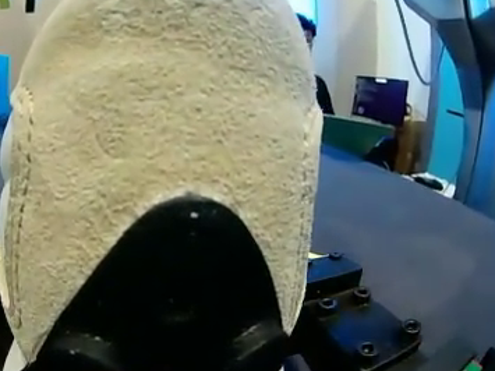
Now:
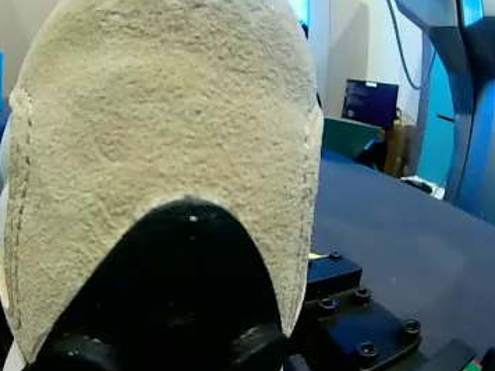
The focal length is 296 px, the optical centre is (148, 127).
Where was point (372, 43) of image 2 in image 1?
[381, 39]
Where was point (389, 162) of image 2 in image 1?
[400, 159]
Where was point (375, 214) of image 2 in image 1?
[383, 213]
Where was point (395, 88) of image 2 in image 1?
[404, 84]
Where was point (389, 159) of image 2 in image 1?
[400, 156]
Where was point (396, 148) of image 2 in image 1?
[407, 145]
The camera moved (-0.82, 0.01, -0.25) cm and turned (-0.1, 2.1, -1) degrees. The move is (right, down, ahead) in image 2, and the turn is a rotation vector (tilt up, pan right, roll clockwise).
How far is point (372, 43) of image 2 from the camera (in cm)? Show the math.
In image 1: (381, 39)
Lens distortion: too large to triangulate
Estimated depth ≈ 233.7 cm
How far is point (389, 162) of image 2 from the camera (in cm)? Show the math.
In image 1: (400, 159)
Lens distortion: too large to triangulate
Estimated depth ≈ 193.0 cm
